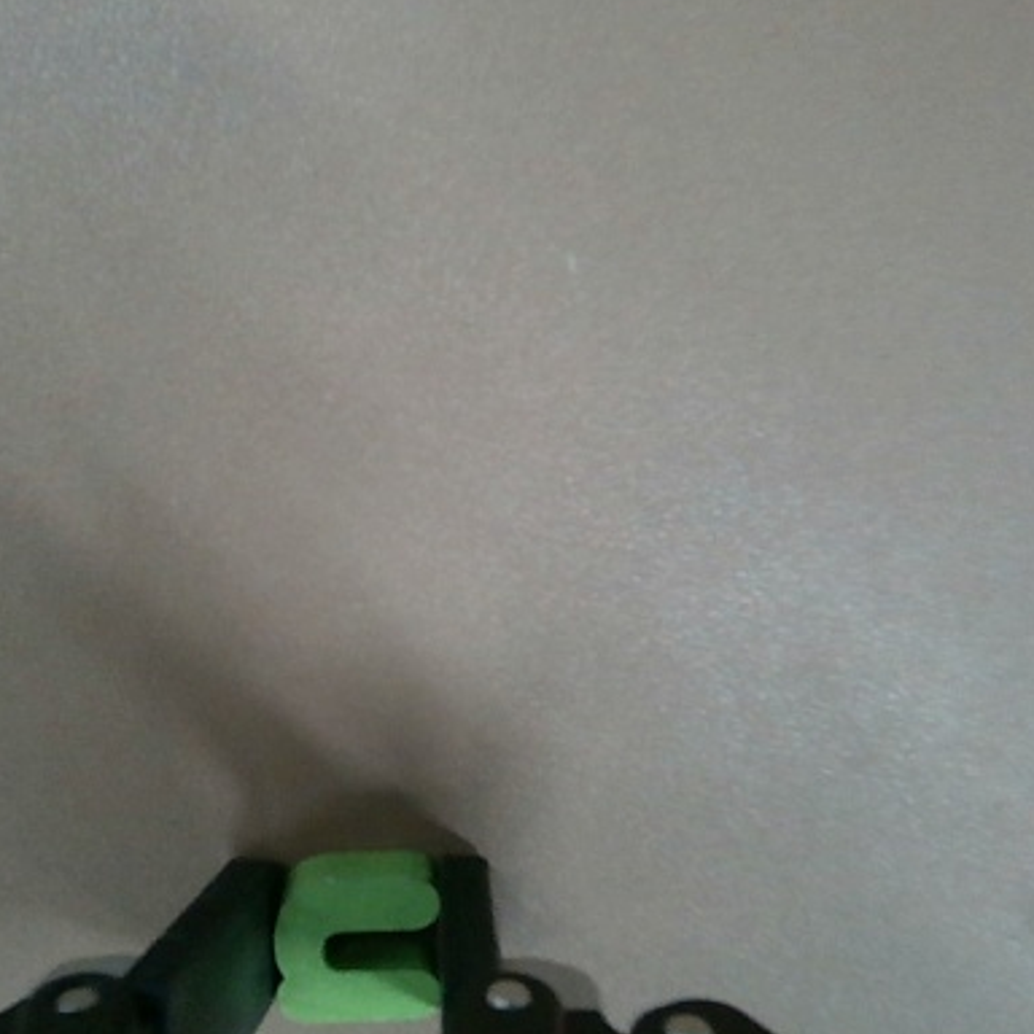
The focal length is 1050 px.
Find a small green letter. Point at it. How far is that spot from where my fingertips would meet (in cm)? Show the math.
Where the fingertips would meet: pixel (347, 955), depth ~ 16.4 cm
Small green letter: pixel (359, 930), depth ~ 14.9 cm
Ahead = object depth - fingertip depth = 14.9 - 16.4 = -1.5 cm
Right of the fingertips ~ 0.3 cm
Down from the fingertips ~ -0.9 cm
Straight-line distance = sqrt(ahead**2 + right**2 + down**2) = sqrt((-1.5)**2 + 0.3**2 + (-0.9)**2) = 1.8 cm
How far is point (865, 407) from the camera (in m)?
0.146
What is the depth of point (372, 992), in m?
0.146
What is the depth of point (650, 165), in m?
0.137
